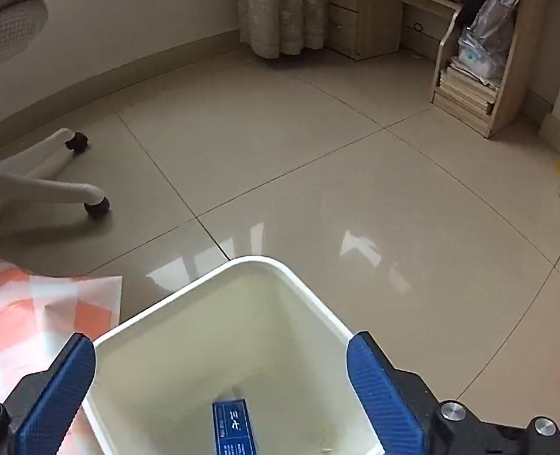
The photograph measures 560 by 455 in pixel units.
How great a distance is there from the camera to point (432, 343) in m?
0.561

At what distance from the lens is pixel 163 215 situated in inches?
29.17

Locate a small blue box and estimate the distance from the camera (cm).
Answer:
(238, 441), 38.5 cm

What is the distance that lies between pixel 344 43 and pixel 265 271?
1.230 meters

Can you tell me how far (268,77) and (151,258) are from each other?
2.605 ft

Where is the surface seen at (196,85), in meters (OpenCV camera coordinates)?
(-0.269, -0.481, 1.132)

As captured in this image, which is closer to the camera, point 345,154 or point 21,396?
point 21,396

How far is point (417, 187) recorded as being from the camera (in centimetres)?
81.1

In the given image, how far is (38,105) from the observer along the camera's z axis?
0.994m

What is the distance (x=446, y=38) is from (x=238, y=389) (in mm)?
1091

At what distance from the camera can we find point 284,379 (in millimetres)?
455

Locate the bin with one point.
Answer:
[129,424]

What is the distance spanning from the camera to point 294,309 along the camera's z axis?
13.49 inches

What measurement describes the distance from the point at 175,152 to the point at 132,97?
40.8 cm

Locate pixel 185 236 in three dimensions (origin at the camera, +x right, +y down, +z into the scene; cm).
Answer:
(-18.8, 1.6, 70.6)

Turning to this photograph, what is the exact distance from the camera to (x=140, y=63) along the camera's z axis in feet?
3.764

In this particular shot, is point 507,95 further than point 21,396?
Yes

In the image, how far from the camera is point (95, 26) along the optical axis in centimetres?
96.7

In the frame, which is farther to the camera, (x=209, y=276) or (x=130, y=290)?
(x=130, y=290)
